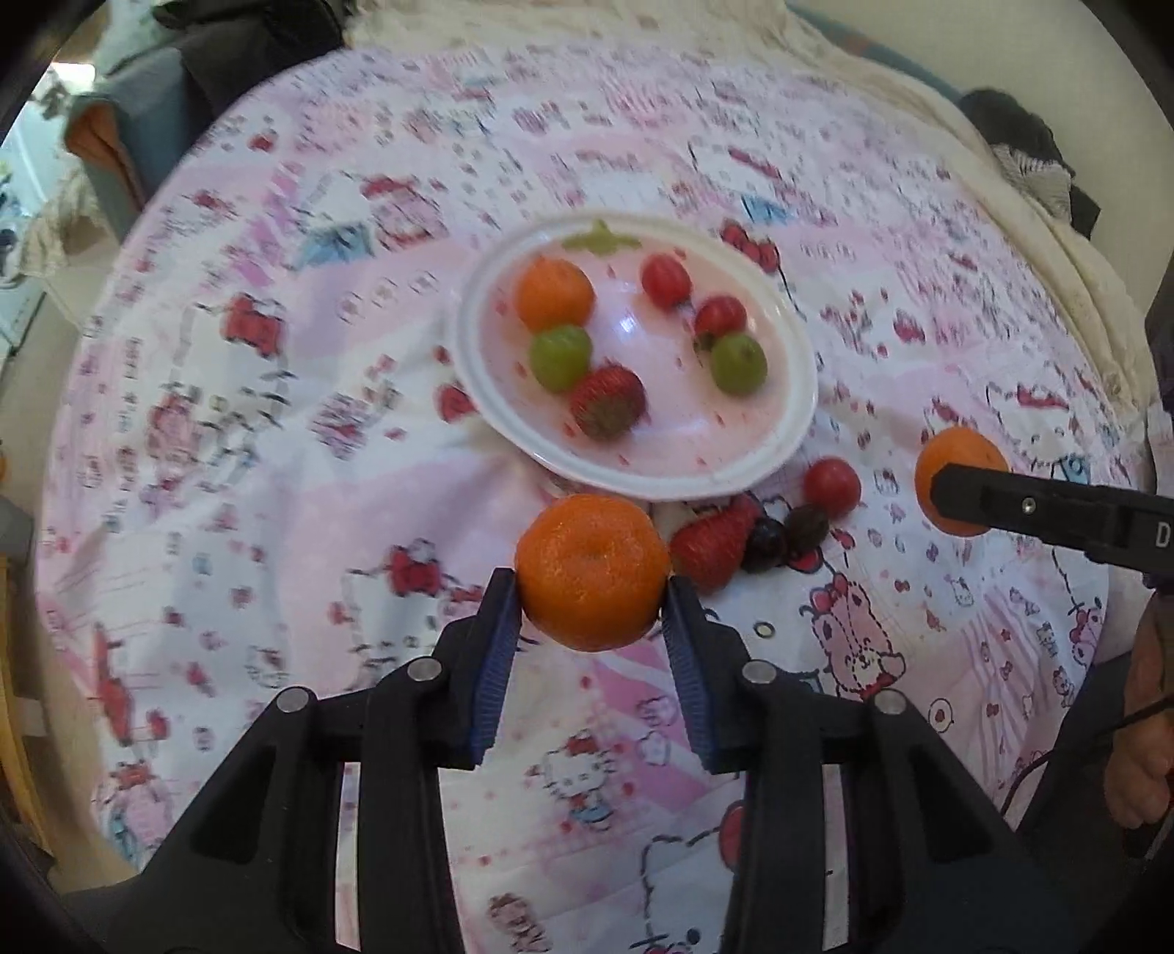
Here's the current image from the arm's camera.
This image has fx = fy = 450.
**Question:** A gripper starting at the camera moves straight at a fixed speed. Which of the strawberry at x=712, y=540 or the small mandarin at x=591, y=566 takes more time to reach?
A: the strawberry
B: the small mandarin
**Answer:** A

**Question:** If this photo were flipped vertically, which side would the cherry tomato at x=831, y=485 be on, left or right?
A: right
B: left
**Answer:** A

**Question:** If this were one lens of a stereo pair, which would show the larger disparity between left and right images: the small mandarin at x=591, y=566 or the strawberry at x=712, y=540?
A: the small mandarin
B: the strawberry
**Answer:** A

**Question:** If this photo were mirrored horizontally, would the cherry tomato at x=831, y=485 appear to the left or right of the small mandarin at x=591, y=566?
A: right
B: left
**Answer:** B

